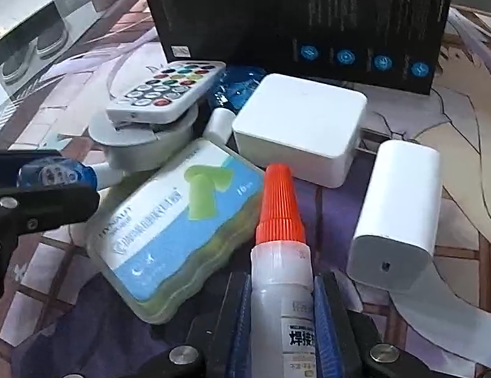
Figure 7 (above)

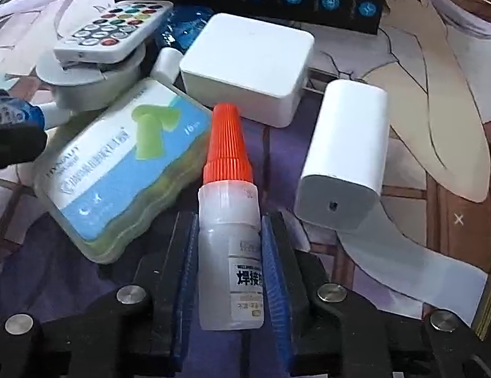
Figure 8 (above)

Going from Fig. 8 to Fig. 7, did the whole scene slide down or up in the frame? Down
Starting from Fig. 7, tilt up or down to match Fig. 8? Down
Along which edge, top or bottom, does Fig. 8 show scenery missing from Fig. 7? Bottom
